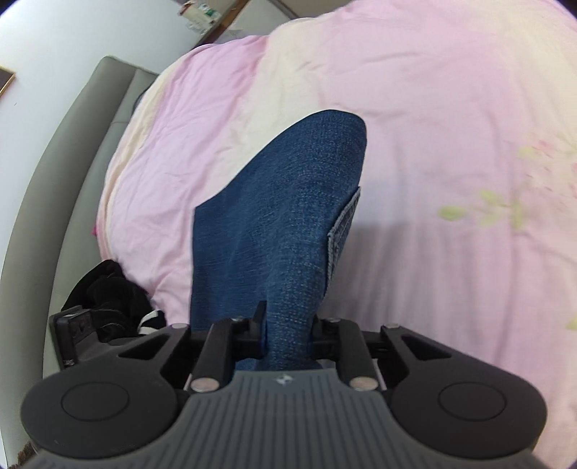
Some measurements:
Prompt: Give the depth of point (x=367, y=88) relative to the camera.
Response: 30.6 centimetres

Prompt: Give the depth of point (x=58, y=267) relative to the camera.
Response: 65.5 centimetres

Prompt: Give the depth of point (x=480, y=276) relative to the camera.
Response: 16.6 centimetres

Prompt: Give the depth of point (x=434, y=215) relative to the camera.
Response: 20.8 centimetres

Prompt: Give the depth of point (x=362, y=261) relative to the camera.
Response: 24.4 centimetres

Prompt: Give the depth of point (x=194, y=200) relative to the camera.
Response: 49.2 centimetres

